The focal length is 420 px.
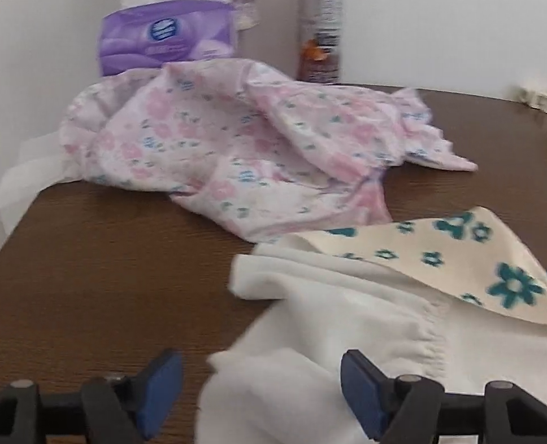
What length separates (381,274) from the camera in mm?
242

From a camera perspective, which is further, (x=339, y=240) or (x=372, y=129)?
(x=372, y=129)

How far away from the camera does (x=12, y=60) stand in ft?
1.917

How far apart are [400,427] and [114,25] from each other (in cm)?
42.4

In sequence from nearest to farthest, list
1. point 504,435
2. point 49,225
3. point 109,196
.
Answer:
point 504,435 < point 49,225 < point 109,196

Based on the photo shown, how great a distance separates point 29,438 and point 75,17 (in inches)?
26.51

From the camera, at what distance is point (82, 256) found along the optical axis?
27.8cm

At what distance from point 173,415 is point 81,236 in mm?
174

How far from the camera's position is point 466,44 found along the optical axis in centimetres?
60.6

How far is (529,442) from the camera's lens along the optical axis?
60mm

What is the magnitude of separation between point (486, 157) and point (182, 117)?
332 millimetres

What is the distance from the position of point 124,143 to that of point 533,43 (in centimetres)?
69.3

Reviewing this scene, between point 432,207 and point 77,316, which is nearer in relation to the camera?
point 77,316

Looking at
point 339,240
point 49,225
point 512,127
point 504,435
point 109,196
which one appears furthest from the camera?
point 512,127

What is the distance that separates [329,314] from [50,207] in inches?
10.42

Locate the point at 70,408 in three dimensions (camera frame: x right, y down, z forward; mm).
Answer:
(-48, 43, 83)

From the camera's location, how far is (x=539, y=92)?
2.045 feet

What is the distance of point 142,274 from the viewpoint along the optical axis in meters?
0.265

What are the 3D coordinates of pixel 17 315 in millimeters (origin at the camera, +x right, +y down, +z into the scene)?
(-165, 57, 230)

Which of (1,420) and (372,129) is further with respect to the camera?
(372,129)

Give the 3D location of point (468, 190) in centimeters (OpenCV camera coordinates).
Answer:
(18.3, -3.3, 36.6)

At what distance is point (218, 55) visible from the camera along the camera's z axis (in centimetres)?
39.4

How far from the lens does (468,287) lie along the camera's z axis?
0.761 feet
